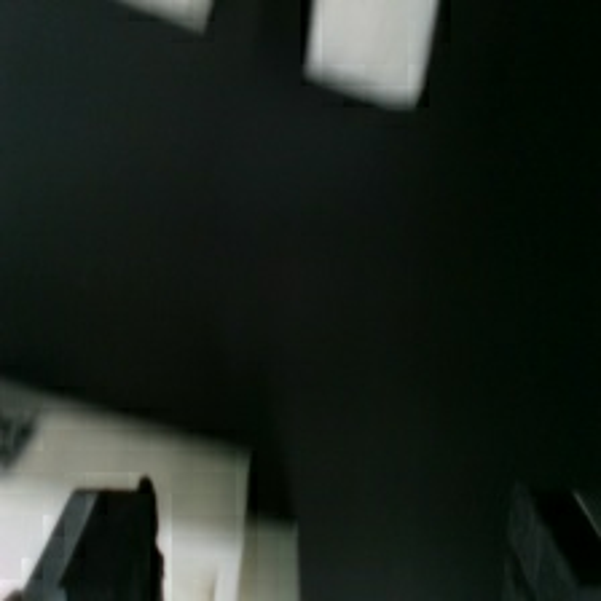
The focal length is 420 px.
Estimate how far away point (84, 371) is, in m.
0.15
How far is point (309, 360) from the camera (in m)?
0.15
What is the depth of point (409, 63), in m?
0.11
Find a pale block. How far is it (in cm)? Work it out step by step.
Position in the image: (368, 44)
Endpoints: (304, 55), (430, 55)
Size in pixels = 430 − 304 = 126 px
Real size ≈ 3.3 cm
Distance = focal length × real size ÷ size in pixels = 420 × 3.3 ÷ 126 = 11.0 cm
